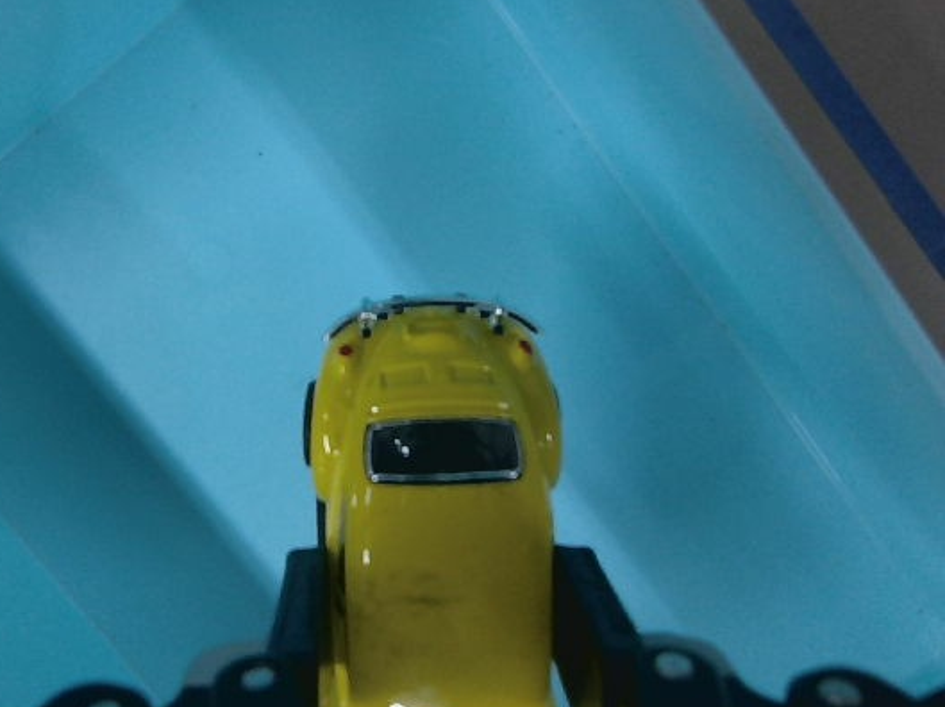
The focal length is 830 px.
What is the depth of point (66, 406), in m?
0.262
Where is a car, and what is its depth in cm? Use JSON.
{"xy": [434, 441], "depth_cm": 14.2}
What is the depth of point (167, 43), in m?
0.242
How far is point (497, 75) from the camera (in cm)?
23.9
